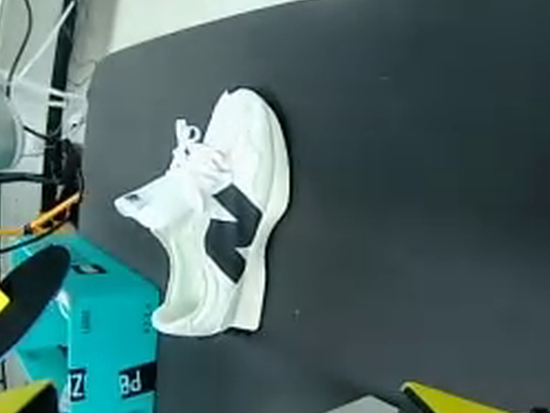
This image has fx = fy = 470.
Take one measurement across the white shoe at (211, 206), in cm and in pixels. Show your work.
True span ≈ 25.7 cm
Endpoints: (184, 122), (251, 330)
Span in pixels = sqrt((251 - 184)^2 + (330 - 122)^2) = 219 px
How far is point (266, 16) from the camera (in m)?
0.54
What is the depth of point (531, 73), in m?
0.30
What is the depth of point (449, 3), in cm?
34.8
